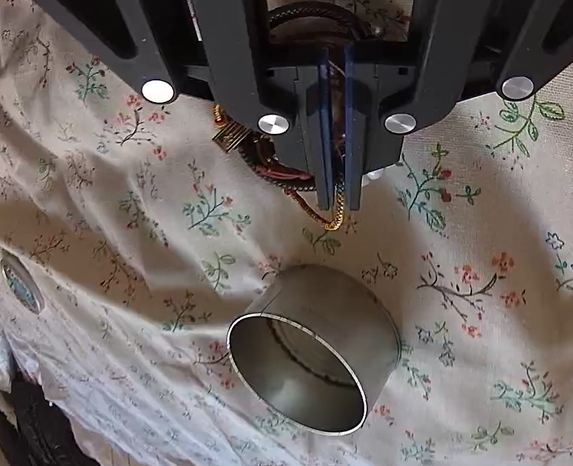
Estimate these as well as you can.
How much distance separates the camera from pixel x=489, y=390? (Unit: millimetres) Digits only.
180
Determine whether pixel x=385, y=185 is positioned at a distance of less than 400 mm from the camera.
yes
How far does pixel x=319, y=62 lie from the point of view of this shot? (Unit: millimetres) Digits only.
72
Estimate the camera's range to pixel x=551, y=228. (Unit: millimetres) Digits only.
133
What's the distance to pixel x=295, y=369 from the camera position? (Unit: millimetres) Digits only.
261
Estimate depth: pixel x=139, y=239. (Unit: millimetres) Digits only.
277
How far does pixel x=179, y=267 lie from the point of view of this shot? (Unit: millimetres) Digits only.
276
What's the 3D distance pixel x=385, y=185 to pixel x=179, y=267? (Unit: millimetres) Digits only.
169
